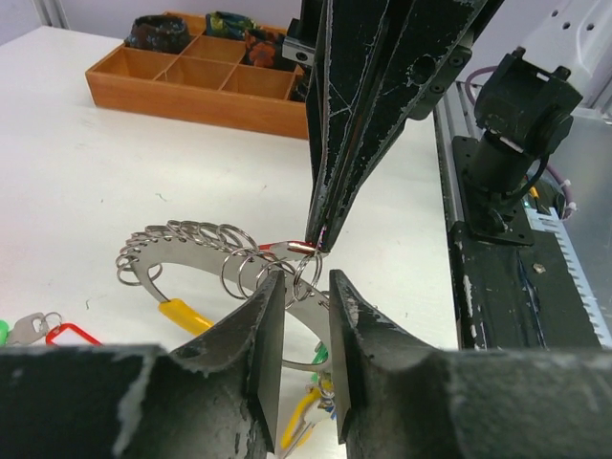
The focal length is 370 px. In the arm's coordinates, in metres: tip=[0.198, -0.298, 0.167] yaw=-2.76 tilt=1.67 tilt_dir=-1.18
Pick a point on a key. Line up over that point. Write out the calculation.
Key: pixel (24, 334)
Where the gripper would land: (294, 413)
Offset right in the picture ≈ -0.203 m
Offset up in the picture ≈ 0.049 m
Picture right, in the arm's axes = (cos(yaw), sin(yaw)) = (cos(-2.76), sin(-2.76)) = (-0.928, -0.372)
Picture up, in the arm's axes = (-sin(yaw), cos(yaw)) = (0.372, -0.928)
Move = offset right · picture right + offset up · picture up = -0.203 · (-0.928, -0.372) + 0.049 · (0.372, -0.928) = (0.207, 0.030) m
Target = tip + move = (0.198, -0.298) + (0.207, 0.030) = (0.405, -0.268) m
Length of the move = √(0.207² + 0.030²) = 0.209 m
Lined up to begin with (within 0.02 m)? 0.209 ≥ 0.02, so no
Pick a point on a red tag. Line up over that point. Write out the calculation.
Red tag: pixel (64, 335)
Where the gripper would land: (294, 413)
Offset right in the picture ≈ -0.175 m
Offset up in the picture ≈ 0.048 m
Picture right, in the arm's axes = (cos(yaw), sin(yaw)) = (cos(-2.76), sin(-2.76)) = (-0.928, -0.372)
Picture up, in the arm's axes = (-sin(yaw), cos(yaw)) = (0.372, -0.928)
Move = offset right · picture right + offset up · picture up = -0.175 · (-0.928, -0.372) + 0.048 · (0.372, -0.928) = (0.180, 0.021) m
Target = tip + move = (0.198, -0.298) + (0.180, 0.021) = (0.378, -0.277) m
Length of the move = √(0.180² + 0.021²) = 0.181 m
Lined up to begin with (within 0.02 m)? 0.181 ≥ 0.02, so no
